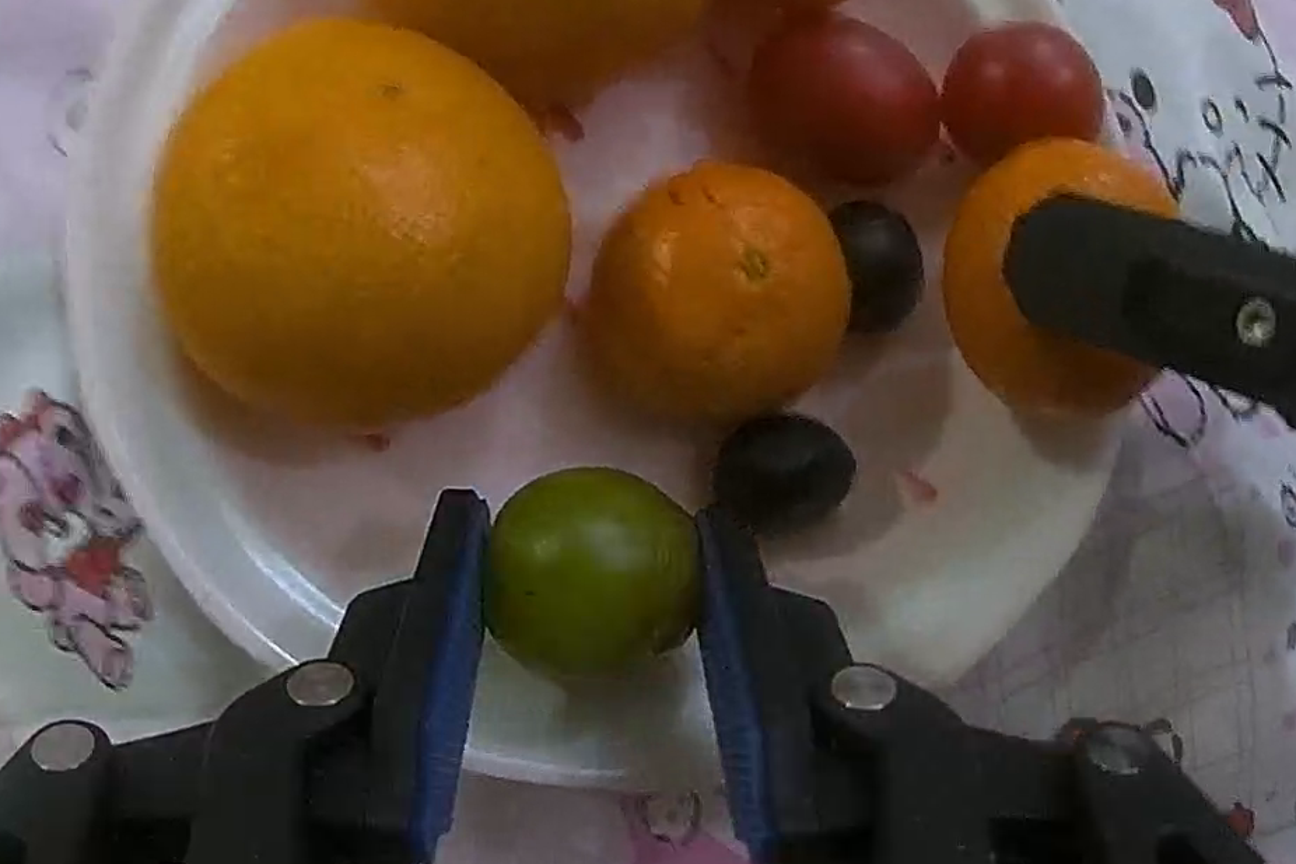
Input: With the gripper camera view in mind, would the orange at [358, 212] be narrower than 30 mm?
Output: No.
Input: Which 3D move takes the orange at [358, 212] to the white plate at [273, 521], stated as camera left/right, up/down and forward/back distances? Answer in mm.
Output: 20 mm left, 46 mm down, 20 mm forward.
